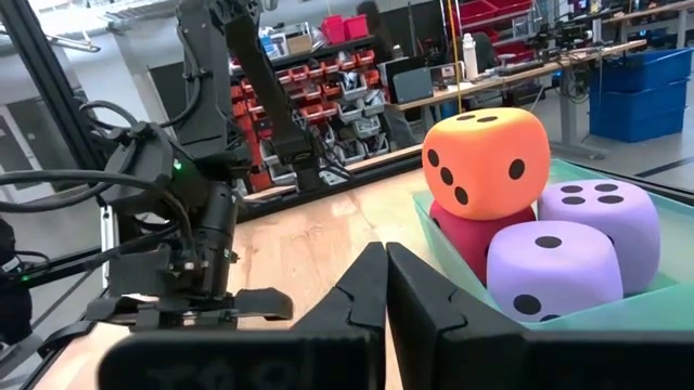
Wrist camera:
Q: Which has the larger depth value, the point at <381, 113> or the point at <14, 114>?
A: The point at <14, 114>.
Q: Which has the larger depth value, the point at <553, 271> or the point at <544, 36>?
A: The point at <544, 36>.
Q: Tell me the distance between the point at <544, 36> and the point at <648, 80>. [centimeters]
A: 73 cm.
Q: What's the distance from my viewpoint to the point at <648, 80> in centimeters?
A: 234 cm.
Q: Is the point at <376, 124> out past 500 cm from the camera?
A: No.
